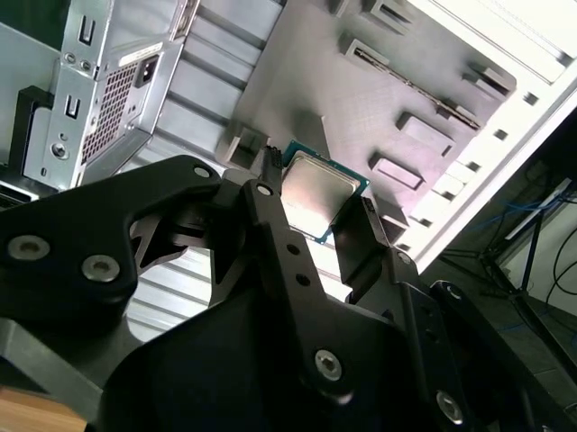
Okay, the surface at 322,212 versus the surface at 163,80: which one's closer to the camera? The closer one is the surface at 322,212.
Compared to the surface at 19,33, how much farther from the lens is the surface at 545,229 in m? Around 1.106 m deeper.
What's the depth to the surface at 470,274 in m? 1.459 m.
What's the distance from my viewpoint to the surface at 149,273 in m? The surface at 149,273 sits about 0.450 m away.
